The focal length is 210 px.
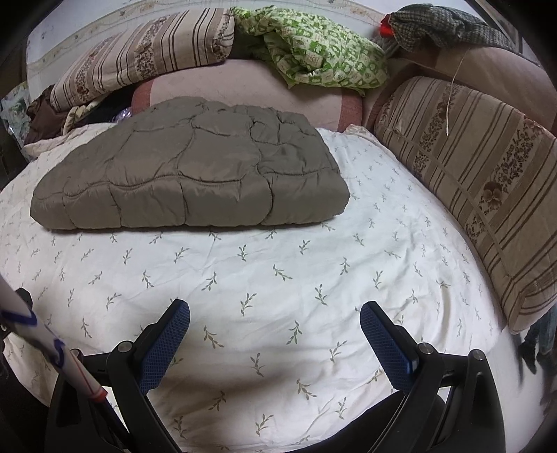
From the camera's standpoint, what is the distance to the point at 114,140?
21.9 centimetres

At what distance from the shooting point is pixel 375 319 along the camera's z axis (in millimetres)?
93

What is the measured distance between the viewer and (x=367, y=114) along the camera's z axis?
0.64 m

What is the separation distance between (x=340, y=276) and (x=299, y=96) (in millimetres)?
592

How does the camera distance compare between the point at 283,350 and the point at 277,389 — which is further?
the point at 283,350

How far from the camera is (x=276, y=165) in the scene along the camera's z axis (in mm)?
251

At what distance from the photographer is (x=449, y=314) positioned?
0.670ft

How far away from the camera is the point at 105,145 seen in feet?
0.71

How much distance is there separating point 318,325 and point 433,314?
0.16m

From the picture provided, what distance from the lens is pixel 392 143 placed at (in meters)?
0.57

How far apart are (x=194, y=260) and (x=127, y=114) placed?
2.383ft

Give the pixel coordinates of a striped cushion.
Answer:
(480,181)

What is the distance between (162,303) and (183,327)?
0.13 meters

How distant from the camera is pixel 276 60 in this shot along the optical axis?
486 millimetres

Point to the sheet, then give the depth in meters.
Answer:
[279, 265], 0.256 meters

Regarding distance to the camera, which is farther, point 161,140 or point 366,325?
point 161,140

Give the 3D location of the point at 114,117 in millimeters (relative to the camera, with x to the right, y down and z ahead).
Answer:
(-611, -454, 526)

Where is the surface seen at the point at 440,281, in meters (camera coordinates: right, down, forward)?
(0.243, 0.064, 0.242)

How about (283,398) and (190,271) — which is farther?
(190,271)
